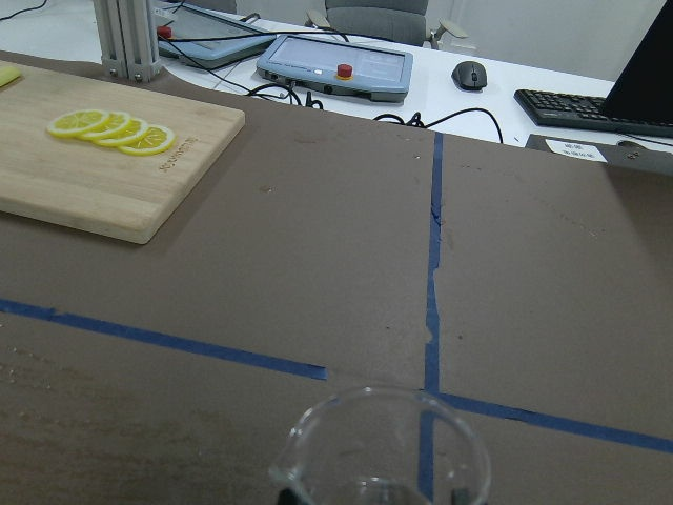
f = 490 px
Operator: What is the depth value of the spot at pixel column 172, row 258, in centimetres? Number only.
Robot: 39.1
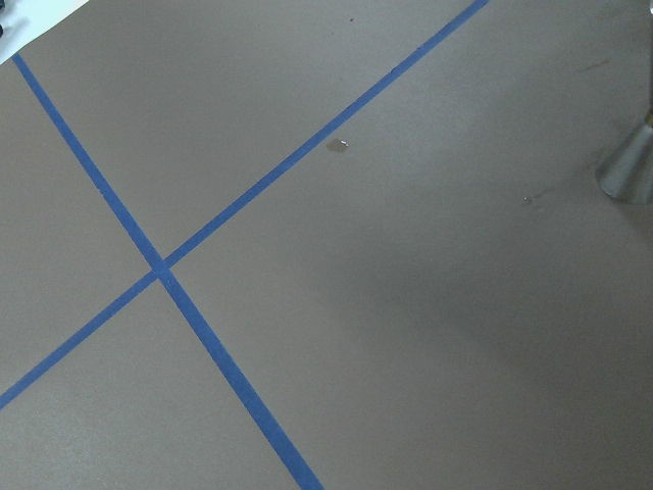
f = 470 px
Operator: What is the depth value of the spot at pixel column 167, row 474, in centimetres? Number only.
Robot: 27.8
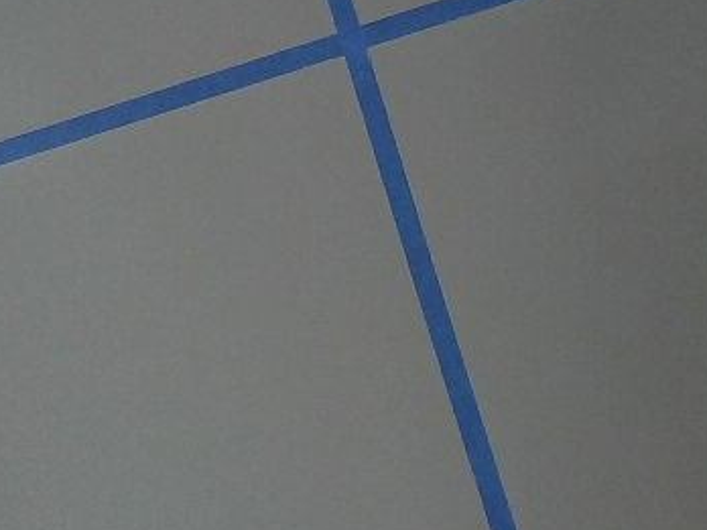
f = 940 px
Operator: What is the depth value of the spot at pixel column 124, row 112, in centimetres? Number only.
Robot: 39.7
